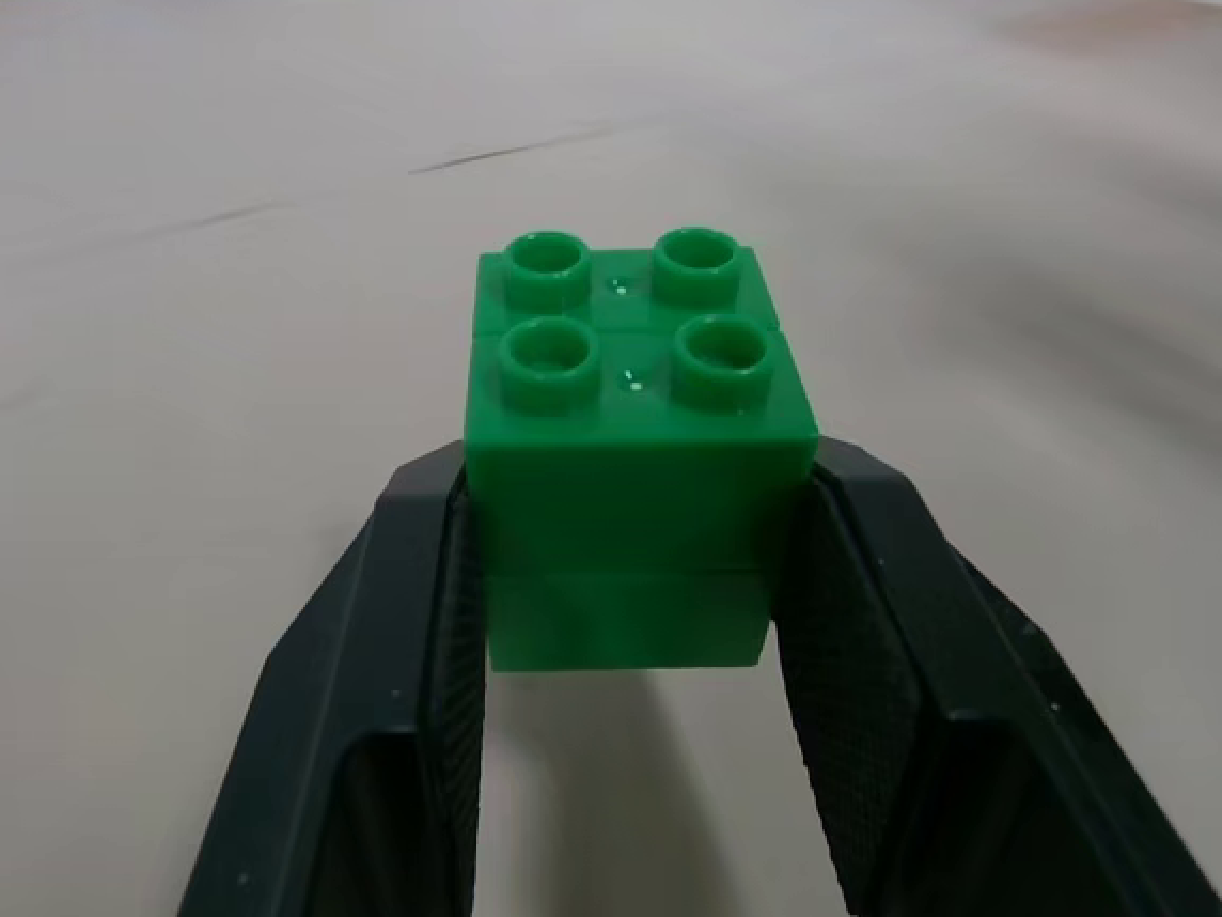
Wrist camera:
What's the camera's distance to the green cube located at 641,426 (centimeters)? 7.7 cm.
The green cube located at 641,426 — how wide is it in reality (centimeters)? 3.1 cm.
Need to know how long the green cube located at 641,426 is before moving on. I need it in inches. 2.0 in.
